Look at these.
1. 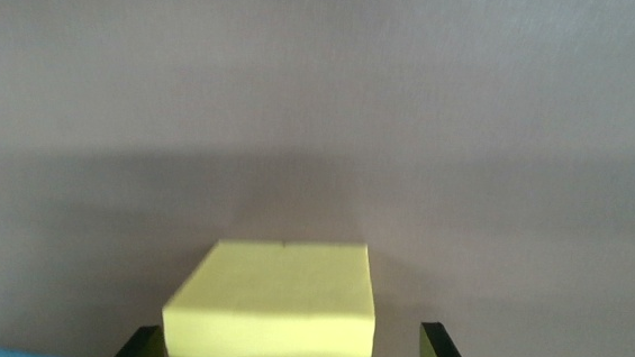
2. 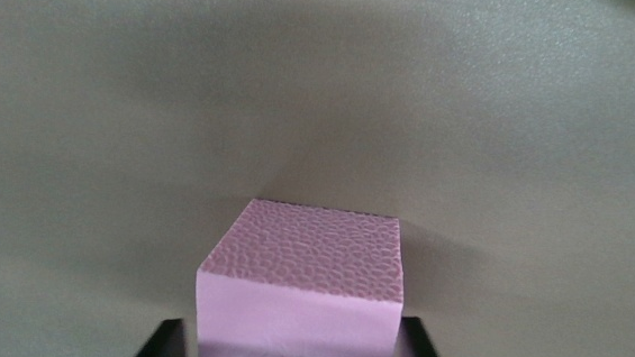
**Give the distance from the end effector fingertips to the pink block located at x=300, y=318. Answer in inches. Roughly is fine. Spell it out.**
Two inches

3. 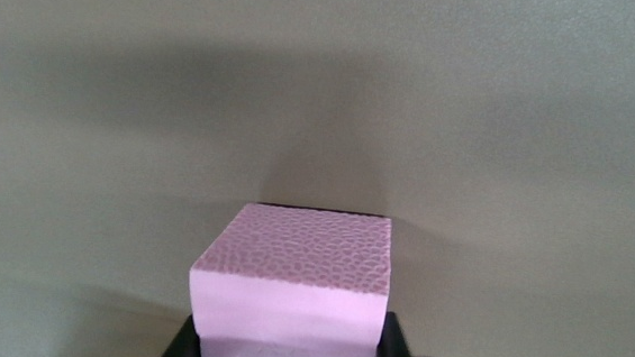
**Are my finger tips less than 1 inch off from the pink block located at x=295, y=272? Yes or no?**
No

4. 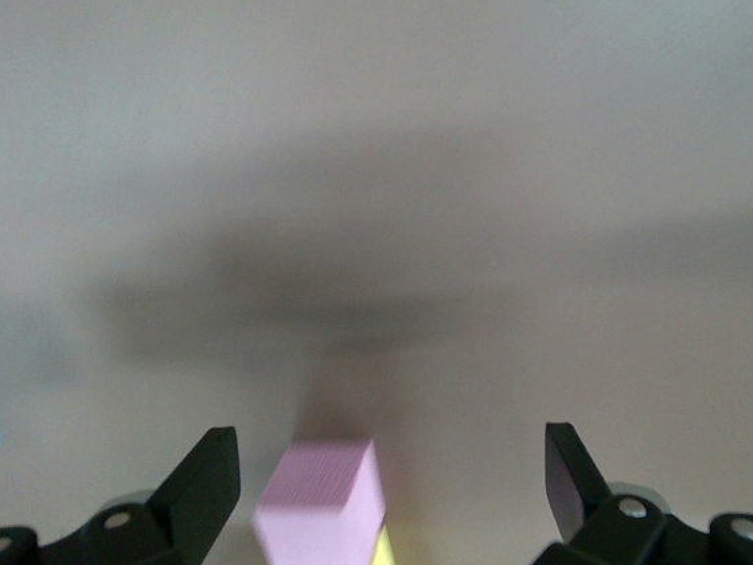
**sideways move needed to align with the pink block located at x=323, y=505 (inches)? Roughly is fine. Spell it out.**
Left two inches

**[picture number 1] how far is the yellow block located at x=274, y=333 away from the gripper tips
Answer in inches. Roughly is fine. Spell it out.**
Two inches

